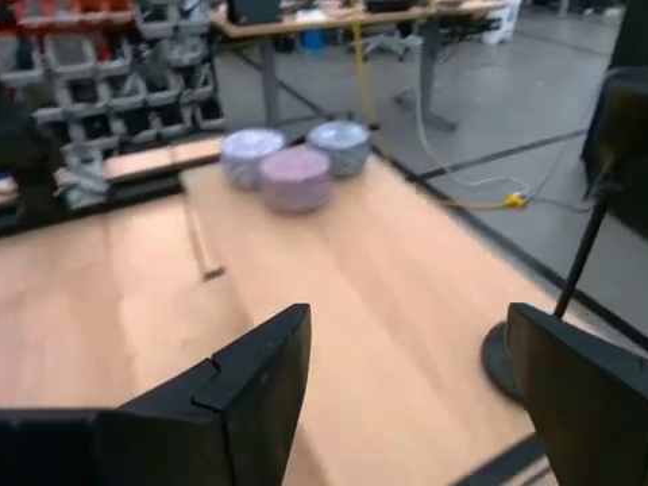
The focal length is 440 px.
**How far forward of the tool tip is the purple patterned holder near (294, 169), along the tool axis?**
280 millimetres

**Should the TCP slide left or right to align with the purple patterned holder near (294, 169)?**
left

